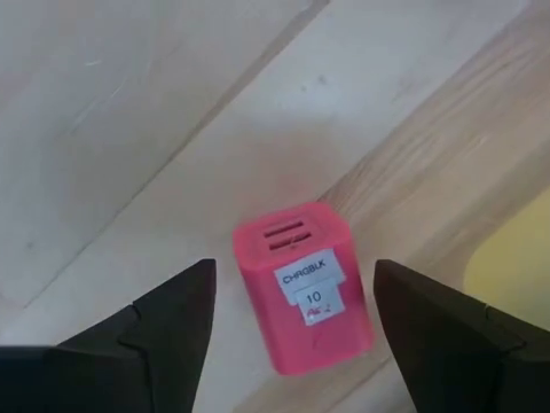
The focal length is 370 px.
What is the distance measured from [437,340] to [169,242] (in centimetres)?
8.4

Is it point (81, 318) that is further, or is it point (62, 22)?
point (81, 318)

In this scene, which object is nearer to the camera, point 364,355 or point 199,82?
point 199,82

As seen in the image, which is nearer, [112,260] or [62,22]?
[62,22]

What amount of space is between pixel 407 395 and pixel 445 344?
113 millimetres

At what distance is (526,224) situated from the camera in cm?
14.7

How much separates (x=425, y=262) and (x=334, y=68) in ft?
0.267

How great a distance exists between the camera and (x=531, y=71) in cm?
12.8

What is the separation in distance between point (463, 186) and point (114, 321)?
12.4 centimetres

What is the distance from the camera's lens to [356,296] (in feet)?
0.342

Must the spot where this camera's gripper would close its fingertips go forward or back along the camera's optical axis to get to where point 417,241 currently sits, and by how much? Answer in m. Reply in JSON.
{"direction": "forward", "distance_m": 0.032}

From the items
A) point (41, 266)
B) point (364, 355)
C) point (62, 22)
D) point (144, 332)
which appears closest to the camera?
point (144, 332)

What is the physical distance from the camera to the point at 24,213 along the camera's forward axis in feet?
0.365

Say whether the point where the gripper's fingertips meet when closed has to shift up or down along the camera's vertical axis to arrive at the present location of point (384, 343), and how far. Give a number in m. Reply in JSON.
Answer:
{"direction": "down", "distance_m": 0.038}

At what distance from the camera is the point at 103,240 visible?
11.9 centimetres

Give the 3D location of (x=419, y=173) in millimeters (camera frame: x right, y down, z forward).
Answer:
(51, -11, 133)

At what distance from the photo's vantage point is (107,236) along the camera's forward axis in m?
0.119

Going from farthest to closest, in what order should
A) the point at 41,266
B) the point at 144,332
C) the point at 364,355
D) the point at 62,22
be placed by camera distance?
the point at 364,355
the point at 41,266
the point at 62,22
the point at 144,332

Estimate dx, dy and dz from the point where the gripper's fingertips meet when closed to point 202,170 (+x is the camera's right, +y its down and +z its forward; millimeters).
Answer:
(-30, -31, 8)

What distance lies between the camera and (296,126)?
119mm

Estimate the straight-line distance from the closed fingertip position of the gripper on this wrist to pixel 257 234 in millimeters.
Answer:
17

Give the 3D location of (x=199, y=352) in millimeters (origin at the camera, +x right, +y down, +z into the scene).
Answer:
(-18, 35, 88)

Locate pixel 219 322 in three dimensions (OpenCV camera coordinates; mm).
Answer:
(-21, 43, 137)

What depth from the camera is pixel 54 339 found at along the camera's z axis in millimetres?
127

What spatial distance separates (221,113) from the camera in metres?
0.113

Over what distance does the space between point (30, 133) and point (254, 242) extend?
0.073 metres

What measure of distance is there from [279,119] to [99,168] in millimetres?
57
